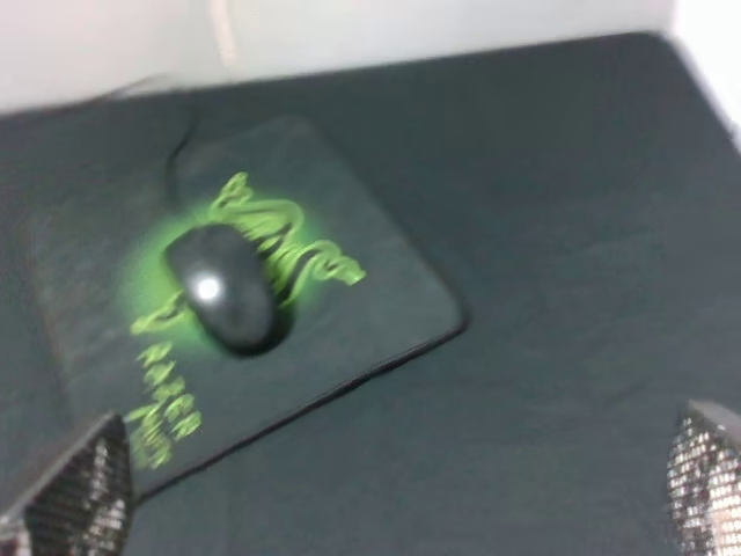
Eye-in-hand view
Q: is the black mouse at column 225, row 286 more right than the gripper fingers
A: Nope
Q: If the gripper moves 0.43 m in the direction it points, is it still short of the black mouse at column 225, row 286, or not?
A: Nope
